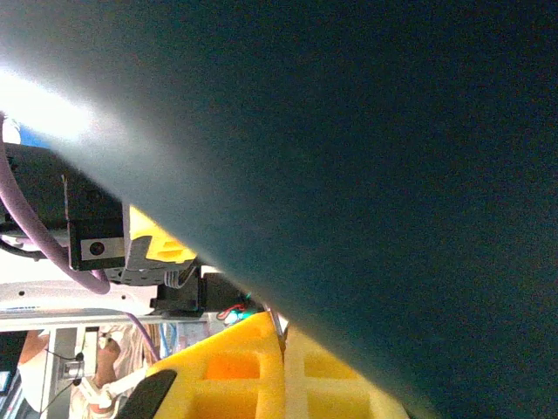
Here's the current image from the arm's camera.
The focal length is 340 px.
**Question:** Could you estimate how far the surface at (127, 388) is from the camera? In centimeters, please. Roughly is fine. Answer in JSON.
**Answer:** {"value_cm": 134}

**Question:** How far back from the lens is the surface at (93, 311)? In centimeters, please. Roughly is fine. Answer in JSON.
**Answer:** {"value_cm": 78}

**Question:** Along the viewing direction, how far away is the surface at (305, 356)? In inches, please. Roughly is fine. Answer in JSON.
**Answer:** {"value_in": 3}

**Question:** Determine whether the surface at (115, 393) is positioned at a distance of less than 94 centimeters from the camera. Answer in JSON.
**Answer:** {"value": false}

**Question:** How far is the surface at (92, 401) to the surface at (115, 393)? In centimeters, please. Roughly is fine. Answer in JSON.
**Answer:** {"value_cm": 10}

